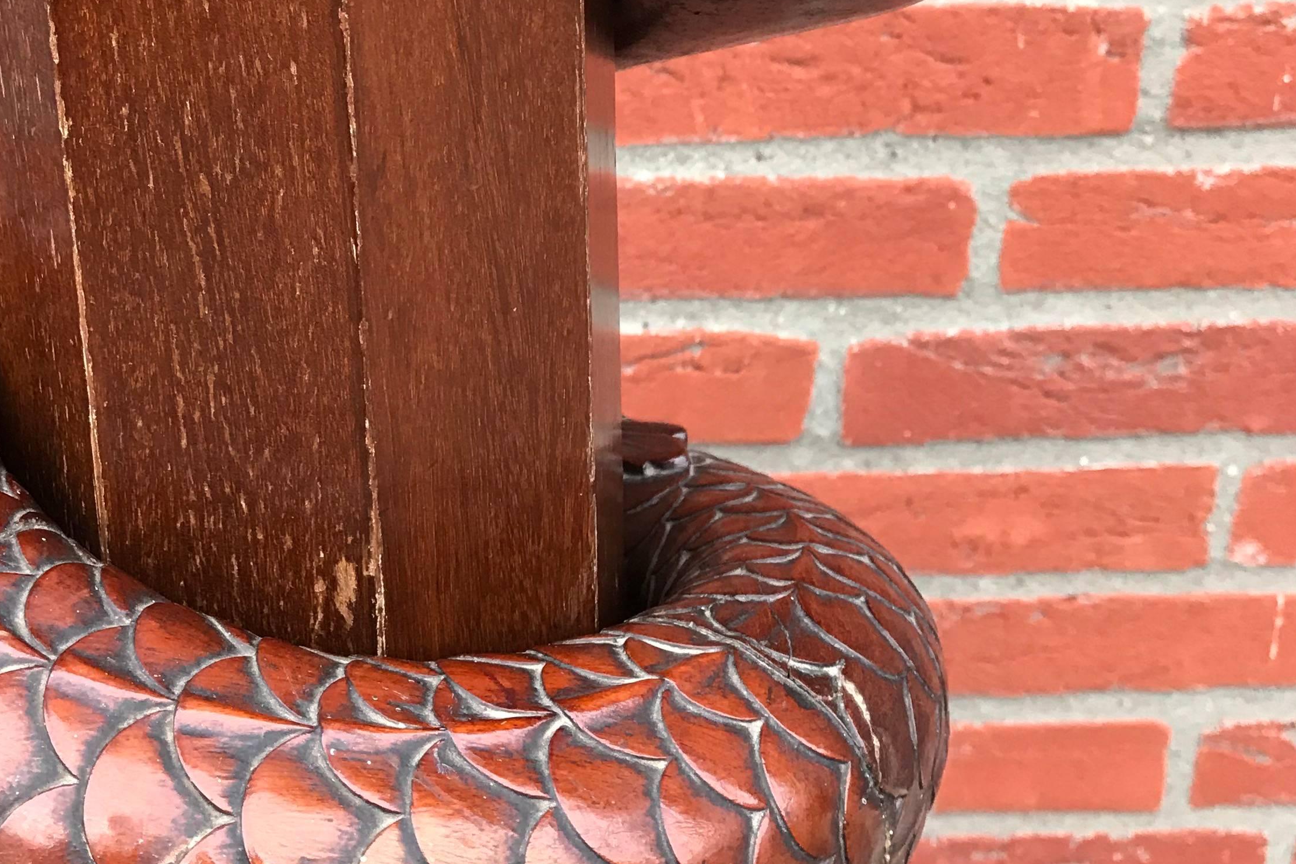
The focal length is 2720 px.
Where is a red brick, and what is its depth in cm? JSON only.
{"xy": [902, 80], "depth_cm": 95.7}
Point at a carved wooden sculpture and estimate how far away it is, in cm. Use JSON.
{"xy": [288, 759], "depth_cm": 44.3}
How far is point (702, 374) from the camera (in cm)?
99.7
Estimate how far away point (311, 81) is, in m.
0.443
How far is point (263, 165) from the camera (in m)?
0.449
